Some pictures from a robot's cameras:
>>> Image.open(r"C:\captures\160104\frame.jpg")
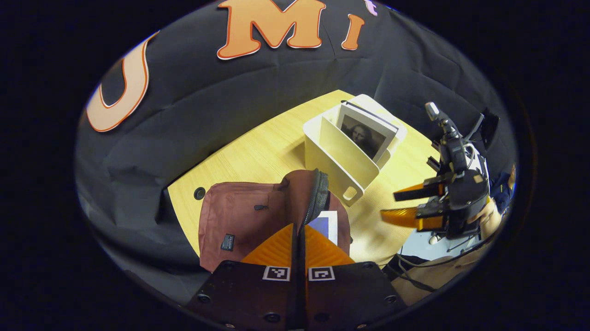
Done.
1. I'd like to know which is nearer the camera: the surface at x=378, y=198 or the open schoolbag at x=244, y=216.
open schoolbag at x=244, y=216
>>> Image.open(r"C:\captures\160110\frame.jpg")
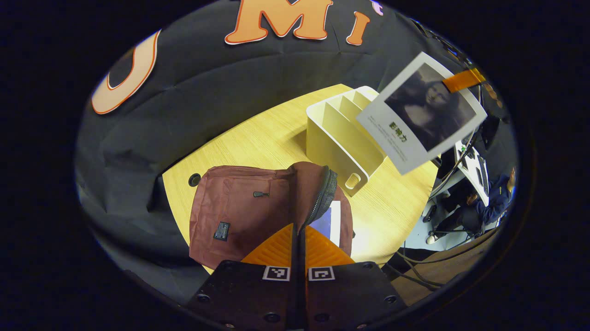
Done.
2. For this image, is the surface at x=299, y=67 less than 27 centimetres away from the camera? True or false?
False.
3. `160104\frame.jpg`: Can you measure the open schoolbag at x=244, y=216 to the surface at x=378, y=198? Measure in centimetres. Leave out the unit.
40.4
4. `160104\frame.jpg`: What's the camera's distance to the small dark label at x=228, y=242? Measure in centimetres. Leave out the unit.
26.8
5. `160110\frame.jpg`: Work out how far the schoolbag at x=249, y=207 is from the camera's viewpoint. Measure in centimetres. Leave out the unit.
29.2
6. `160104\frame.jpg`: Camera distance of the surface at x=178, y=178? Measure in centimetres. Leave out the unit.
48.1
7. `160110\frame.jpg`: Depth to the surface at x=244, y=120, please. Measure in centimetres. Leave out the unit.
55.7
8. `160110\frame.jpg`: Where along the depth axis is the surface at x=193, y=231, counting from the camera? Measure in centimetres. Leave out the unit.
23.6
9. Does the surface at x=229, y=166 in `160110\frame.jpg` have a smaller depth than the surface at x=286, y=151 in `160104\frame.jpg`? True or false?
True.
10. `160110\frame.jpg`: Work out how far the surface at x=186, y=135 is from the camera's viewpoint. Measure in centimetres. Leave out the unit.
38.2
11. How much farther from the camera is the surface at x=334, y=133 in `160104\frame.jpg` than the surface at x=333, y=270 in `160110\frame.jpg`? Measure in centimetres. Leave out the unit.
33.0
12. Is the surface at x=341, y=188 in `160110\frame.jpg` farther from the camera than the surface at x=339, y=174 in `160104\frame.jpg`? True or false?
True.
